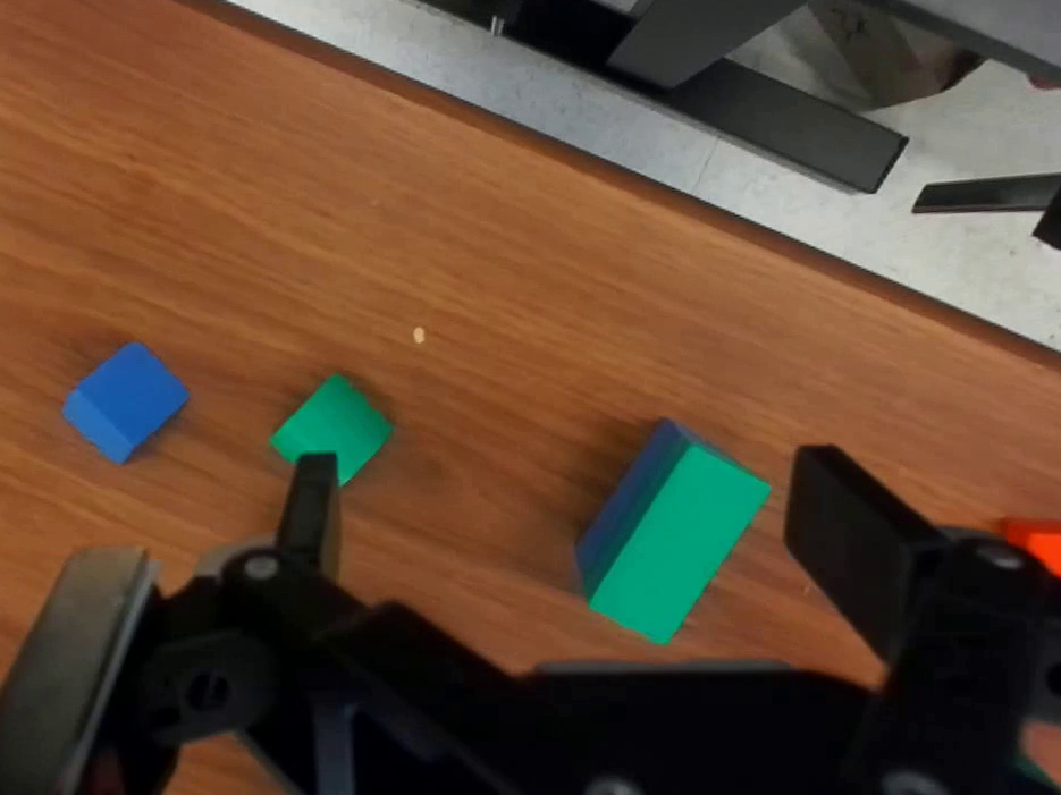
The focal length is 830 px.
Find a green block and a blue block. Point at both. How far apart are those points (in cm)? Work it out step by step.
Green block: pixel (679, 543), depth ≈ 27.1 cm
Blue block: pixel (621, 502), depth ≈ 29.5 cm
Offset across the image ≈ 1.6 cm
Depth offset = 29.5 - 27.1 = 2.4 cm
Straight-line distance = sqrt(offset across the image^2 + depth offset^2) = sqrt(1.6^2 + 2.4^2) = 2.9 cm
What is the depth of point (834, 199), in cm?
105.6
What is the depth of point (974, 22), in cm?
28.9
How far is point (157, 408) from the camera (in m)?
0.308
